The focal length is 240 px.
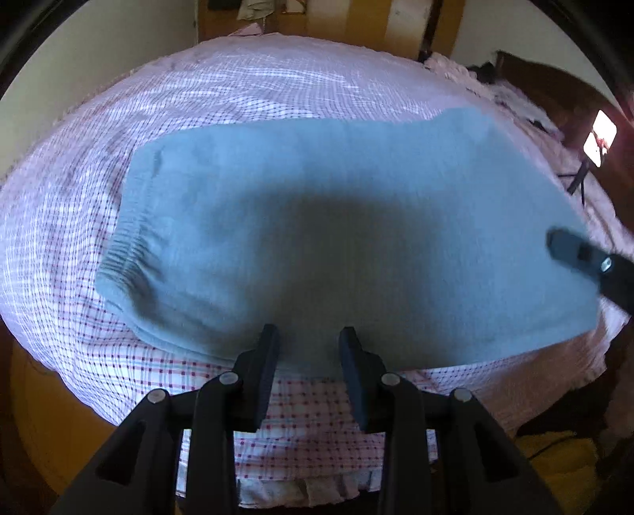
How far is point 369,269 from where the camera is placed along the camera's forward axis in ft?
0.458

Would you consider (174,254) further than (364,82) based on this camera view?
No

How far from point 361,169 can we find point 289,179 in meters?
0.052

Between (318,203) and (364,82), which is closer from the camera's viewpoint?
(318,203)

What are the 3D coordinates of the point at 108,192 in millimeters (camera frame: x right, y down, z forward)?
(-162, -63, 141)

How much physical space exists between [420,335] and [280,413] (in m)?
0.091

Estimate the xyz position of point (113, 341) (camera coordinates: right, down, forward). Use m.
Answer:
(-0.115, 0.042, 0.105)

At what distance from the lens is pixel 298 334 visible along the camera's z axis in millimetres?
121

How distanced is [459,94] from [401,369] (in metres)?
0.820

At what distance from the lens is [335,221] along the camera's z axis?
0.146 m

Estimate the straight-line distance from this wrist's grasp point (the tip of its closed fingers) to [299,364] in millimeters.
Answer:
20

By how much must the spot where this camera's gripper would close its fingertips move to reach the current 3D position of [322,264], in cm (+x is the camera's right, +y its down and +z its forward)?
(0.8, -3.8, 0.6)

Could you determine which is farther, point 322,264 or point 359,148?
point 359,148

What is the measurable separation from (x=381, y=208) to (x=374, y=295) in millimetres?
60

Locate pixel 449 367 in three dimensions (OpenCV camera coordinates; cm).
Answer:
(9.2, 6.4, 12.9)

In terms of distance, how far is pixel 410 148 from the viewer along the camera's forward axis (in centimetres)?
16.7

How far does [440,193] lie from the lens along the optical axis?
0.160 m

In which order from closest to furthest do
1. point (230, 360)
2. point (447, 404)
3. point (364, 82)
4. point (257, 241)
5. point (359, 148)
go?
point (447, 404) < point (230, 360) < point (257, 241) < point (359, 148) < point (364, 82)

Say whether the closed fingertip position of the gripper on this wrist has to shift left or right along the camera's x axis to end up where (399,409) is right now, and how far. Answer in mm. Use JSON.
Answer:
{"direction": "right", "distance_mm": 28}

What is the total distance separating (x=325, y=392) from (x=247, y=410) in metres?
0.059

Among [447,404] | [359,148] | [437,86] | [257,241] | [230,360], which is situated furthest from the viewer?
[437,86]

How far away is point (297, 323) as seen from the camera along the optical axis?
0.123 meters

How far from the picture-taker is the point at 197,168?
0.143m

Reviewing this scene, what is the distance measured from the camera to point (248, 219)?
139 millimetres

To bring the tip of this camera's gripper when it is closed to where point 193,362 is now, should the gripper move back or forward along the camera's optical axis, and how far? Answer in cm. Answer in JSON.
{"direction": "back", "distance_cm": 2.5}

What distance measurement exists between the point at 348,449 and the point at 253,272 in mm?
108

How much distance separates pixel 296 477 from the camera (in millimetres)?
86
